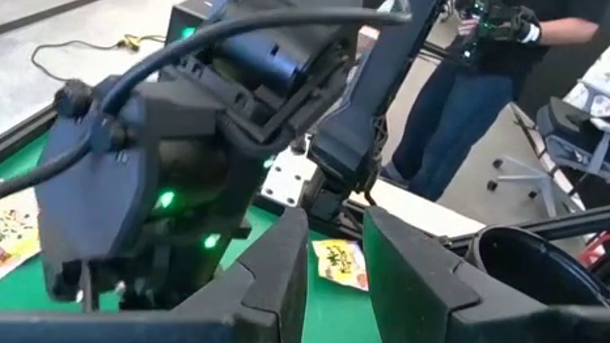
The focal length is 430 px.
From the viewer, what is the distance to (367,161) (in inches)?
19.30

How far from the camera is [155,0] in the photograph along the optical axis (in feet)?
10.648

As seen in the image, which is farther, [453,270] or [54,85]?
[54,85]

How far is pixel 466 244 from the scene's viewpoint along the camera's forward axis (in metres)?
0.541

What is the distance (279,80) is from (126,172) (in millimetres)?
83

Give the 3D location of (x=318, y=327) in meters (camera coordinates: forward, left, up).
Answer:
(0.454, -0.014, -0.165)

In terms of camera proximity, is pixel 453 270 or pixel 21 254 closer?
pixel 453 270

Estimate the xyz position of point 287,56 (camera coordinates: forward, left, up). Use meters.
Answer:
(0.203, 0.009, 0.056)

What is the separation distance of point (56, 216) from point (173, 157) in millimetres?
67

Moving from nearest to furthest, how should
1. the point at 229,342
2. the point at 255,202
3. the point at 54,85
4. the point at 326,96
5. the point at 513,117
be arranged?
1. the point at 229,342
2. the point at 326,96
3. the point at 255,202
4. the point at 54,85
5. the point at 513,117

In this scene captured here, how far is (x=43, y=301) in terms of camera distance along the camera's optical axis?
14.63 inches

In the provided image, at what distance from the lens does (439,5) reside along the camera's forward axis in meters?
0.391

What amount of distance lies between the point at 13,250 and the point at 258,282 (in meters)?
0.414

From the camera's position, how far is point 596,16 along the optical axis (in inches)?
49.33

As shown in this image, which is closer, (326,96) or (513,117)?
(326,96)

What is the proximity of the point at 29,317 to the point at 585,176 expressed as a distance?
3.114m

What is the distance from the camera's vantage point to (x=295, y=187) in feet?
1.935

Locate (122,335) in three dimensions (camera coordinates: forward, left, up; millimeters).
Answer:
(35, 15, -14)

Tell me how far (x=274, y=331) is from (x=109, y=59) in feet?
8.777

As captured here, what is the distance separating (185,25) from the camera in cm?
201.3

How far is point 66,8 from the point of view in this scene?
2.657 meters

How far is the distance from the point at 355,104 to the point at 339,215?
0.172 meters

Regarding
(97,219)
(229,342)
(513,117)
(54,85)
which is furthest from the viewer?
(513,117)
